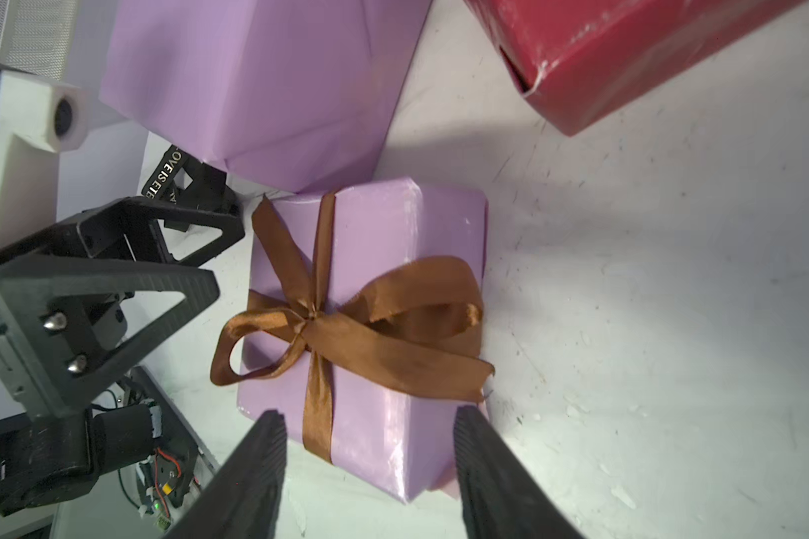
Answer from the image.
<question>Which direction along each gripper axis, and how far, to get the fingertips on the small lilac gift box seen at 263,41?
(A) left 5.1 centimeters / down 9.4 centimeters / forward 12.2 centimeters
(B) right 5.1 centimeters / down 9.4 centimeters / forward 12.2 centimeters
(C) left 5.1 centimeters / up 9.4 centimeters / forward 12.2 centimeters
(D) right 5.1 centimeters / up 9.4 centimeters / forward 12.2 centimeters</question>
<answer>C</answer>
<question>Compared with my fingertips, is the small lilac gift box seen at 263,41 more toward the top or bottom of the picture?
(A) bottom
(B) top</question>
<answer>B</answer>
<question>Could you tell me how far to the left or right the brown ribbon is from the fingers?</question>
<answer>Right 1.6 centimeters.</answer>
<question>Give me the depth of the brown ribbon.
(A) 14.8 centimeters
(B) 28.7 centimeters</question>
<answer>A</answer>
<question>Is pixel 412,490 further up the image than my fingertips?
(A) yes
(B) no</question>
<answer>B</answer>
